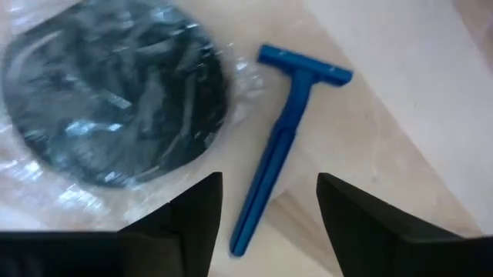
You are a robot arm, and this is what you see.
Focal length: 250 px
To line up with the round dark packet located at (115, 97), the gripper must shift left.
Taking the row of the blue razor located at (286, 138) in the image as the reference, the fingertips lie below it.
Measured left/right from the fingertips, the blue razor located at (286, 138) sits 0.7 cm right.
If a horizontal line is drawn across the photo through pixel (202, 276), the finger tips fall above it.
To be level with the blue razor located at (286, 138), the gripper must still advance 0.8 cm.
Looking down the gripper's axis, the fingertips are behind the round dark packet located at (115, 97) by 1.3 cm.
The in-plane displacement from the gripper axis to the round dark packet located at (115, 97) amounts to 6.8 cm left and 3.5 cm up.
